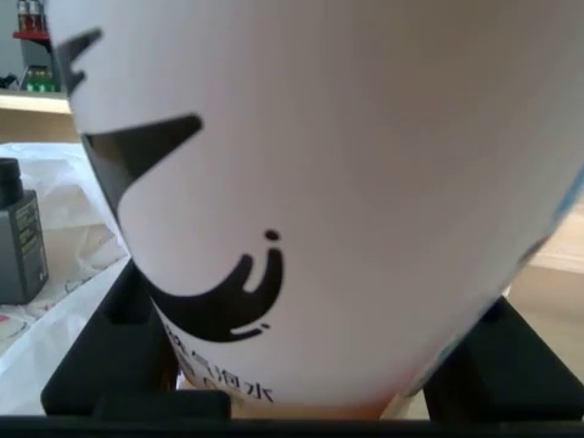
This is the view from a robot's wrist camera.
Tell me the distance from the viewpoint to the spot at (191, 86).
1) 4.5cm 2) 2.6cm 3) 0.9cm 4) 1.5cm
1
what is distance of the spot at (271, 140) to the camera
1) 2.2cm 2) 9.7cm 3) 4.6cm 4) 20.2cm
3
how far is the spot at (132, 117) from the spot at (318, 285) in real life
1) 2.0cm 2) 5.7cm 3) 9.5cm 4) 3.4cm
4
